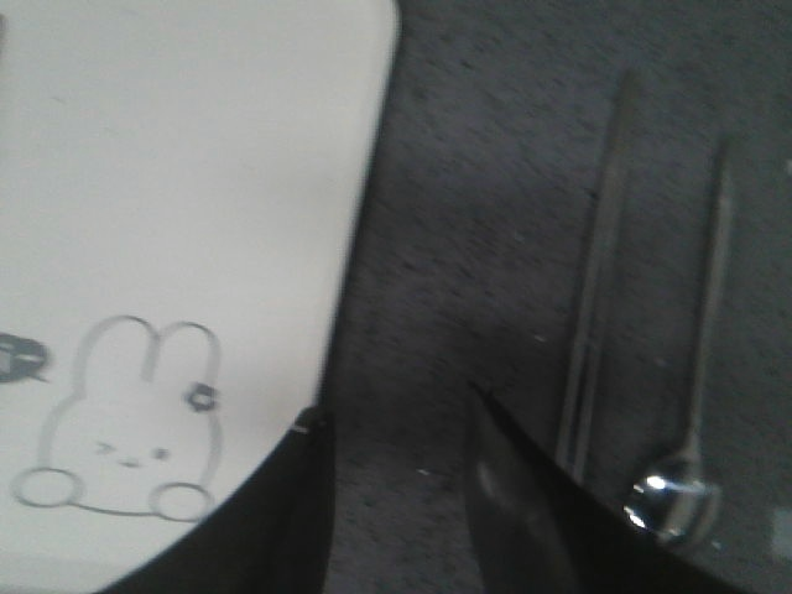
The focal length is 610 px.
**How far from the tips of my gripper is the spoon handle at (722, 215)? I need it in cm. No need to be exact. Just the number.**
21

